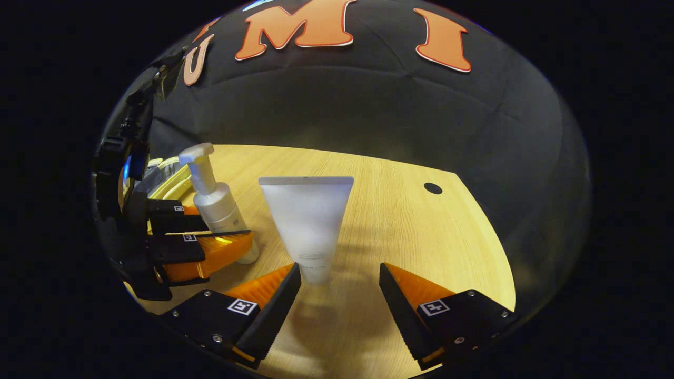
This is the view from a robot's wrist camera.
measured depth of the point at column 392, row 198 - 36 centimetres.
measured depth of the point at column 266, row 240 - 24 centimetres.
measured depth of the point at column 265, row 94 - 39 centimetres.
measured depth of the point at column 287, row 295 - 10 centimetres.
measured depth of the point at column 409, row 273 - 12 centimetres.
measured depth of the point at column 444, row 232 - 28 centimetres.
